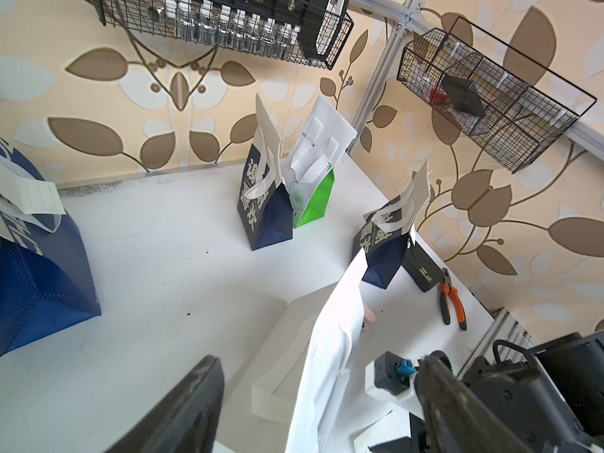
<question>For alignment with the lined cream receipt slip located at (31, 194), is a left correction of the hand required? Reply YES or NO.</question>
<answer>YES.</answer>
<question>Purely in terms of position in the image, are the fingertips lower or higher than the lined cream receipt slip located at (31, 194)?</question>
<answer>Lower.</answer>
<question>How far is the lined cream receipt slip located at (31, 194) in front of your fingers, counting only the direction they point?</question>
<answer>22.6 centimetres.</answer>
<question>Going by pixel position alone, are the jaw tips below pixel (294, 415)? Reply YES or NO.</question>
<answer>NO.</answer>
